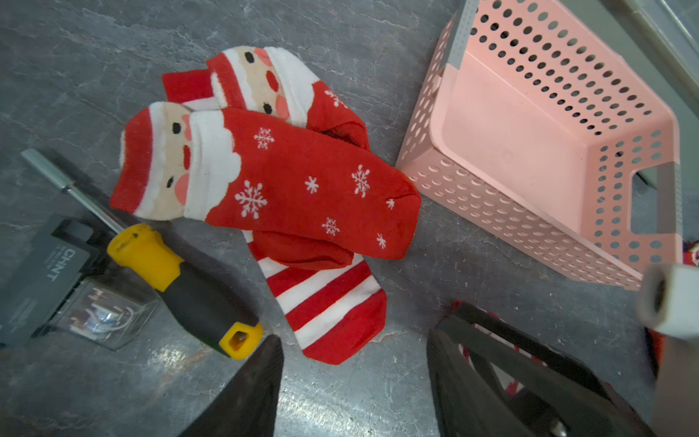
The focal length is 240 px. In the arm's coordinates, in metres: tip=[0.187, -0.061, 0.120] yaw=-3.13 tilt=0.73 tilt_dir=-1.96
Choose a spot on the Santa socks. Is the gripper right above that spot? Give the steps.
Santa socks: at (302, 182)
Spot straight below the gripper: (309, 306)
Error right in the image ≈ -0.011 m
Error up in the image ≈ 0.086 m
Image right, in the arm's axes = (cos(yaw), sin(yaw)) = (cos(-3.13), sin(-3.13)) = (-1.000, -0.012)
Image up, in the arm's axes = (-sin(yaw), cos(yaw)) = (0.012, -1.000)
Move = error right × image right + error up × image up = -0.011 × (-1.000, -0.012) + 0.086 × (0.012, -1.000) = (0.012, -0.086) m
Goal = tip + move = (0.187, -0.061) + (0.012, -0.086) = (0.199, -0.147) m
Distance to move = √(0.012² + (-0.086)²) = 0.087 m
Lined up (within 0.02 m)? 0.087 ≥ 0.02, so no
